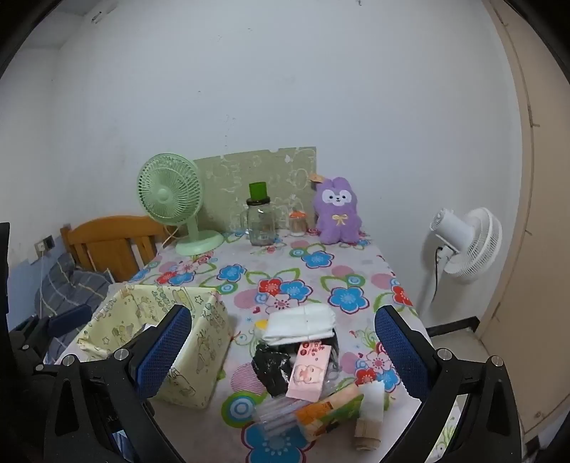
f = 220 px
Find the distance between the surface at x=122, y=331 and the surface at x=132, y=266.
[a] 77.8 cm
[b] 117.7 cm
[a] 77.8 cm
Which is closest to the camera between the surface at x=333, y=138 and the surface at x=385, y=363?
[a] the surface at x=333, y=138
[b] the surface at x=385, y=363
[b] the surface at x=385, y=363
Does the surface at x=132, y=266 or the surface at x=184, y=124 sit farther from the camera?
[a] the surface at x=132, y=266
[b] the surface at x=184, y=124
[a] the surface at x=132, y=266
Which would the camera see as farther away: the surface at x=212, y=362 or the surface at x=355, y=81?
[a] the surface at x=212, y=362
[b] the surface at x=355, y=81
[b] the surface at x=355, y=81
